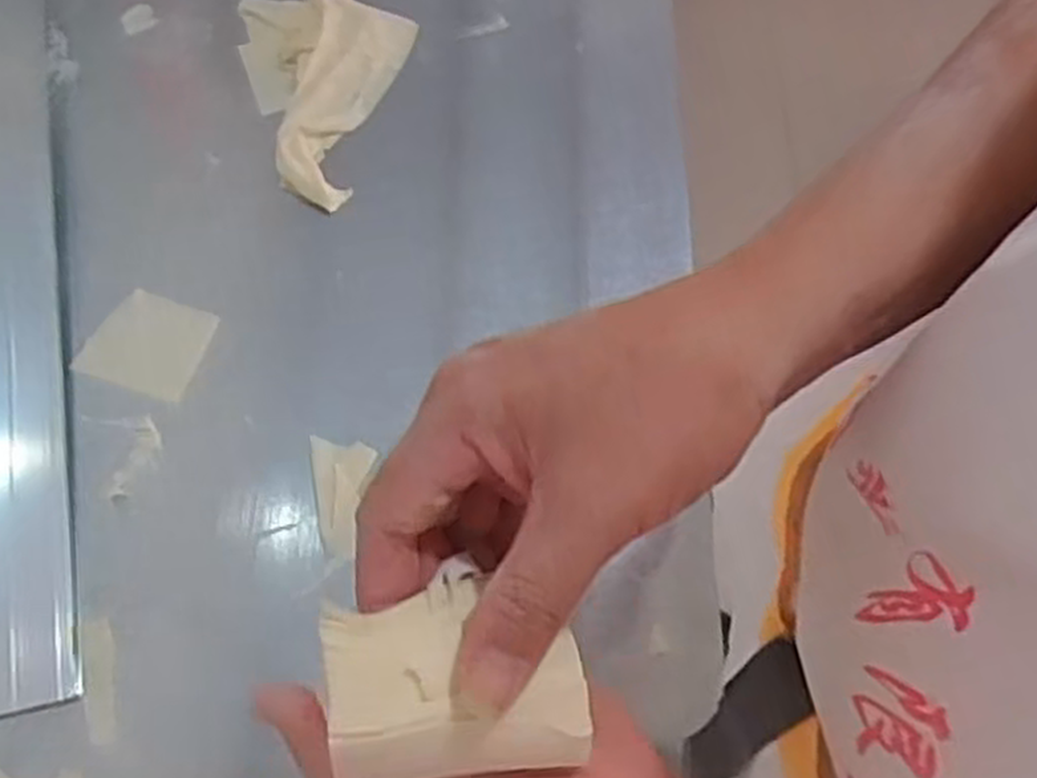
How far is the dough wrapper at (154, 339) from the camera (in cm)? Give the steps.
Edges: (92, 333), (198, 370)
Physical span ≈ 8.5 cm
Span in pixels = sqrt((198 - 92)^2 + (370 - 333)^2) = 112 px
Focal length ≈ 960 px
Distance from the camera = focal length * physical span / span in pixels = 960 * 8.5 / 112 = 72.9 cm
